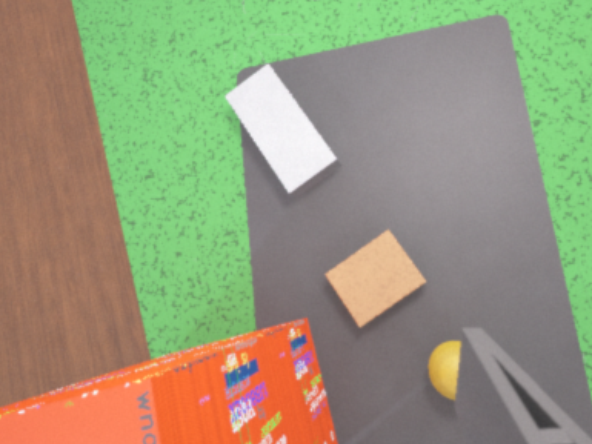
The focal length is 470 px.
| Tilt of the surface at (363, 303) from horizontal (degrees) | 0° |
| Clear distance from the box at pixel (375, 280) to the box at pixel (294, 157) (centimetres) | 7.5 cm |
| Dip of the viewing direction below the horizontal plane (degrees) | 73° |
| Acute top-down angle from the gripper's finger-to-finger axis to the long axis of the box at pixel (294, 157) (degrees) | 58° |
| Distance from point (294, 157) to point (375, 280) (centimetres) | 12.7 cm |
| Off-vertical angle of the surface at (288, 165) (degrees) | 90° |
